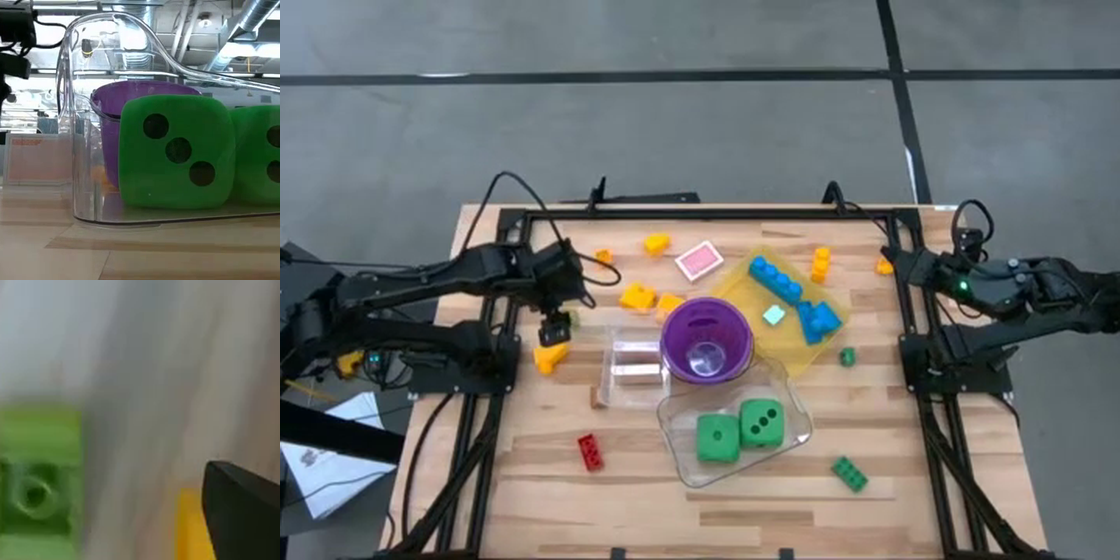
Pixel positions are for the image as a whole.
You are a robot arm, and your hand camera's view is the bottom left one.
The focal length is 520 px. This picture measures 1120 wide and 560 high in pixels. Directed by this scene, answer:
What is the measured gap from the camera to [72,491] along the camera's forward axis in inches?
7.38

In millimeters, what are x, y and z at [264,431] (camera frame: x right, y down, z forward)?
(46, 4, 211)

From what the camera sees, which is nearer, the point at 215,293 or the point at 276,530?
the point at 276,530

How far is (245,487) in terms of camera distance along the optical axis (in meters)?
0.10

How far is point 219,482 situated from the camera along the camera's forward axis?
10.2 centimetres

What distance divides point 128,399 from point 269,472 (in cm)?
6.1

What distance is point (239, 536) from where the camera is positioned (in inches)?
3.77

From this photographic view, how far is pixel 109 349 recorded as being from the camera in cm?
20.0

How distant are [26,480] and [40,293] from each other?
0.233ft

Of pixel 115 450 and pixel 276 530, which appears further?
pixel 115 450

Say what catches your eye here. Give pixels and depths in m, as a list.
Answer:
- small green brick (35, 488): 0.189 m

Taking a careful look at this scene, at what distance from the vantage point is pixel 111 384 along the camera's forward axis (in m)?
0.20

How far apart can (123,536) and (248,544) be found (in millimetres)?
127

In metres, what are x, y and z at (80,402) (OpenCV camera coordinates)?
(-0.024, -0.007, 0.203)

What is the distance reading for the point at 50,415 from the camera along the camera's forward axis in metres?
0.19

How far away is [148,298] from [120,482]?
2.85 inches

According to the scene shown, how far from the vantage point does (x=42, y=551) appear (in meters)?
0.19

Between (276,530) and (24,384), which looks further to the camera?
(24,384)
